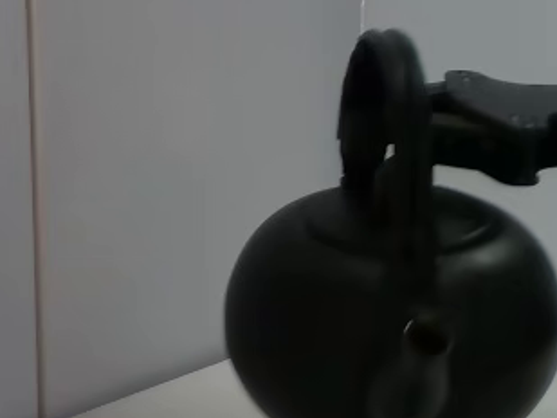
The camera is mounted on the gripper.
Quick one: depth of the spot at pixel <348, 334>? 0.346 metres
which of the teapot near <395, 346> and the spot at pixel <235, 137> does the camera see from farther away the spot at pixel <235, 137>
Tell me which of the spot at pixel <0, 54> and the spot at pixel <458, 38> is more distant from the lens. the spot at pixel <458, 38>
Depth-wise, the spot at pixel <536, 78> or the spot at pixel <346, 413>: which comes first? the spot at pixel <346, 413>
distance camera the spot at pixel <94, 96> 0.677 metres
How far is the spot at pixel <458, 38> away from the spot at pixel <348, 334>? 0.627 metres
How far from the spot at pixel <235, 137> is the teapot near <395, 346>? 0.485 metres
